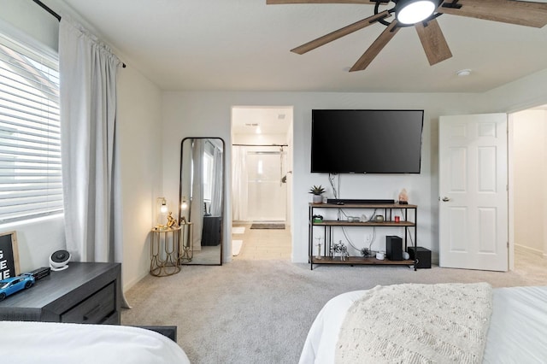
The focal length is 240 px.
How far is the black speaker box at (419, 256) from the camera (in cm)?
313.7
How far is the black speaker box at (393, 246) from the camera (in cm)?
314.6
